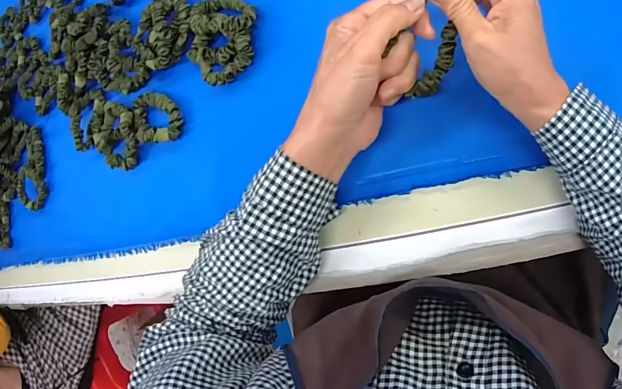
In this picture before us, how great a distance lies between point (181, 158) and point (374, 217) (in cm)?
21.9

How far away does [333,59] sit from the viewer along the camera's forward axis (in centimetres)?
25.1

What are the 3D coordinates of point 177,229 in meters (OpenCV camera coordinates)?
(-0.147, 0.038, 0.432)

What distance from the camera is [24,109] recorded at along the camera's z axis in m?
0.51

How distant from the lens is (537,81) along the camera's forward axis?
219mm

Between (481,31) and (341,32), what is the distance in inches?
3.67

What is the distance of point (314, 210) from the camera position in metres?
0.30

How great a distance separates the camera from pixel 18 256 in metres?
0.55

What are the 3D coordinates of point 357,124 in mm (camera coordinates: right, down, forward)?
(31, -46, 267)

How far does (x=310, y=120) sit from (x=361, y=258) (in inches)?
5.39

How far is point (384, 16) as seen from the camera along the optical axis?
23.3 centimetres

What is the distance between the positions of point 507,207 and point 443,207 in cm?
5.3

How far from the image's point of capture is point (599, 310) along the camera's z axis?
389 mm

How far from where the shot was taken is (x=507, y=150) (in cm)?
30.4

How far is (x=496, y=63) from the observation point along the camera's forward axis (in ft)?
0.72

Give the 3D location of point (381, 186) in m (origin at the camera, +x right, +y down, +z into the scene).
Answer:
(0.058, -0.007, 0.337)
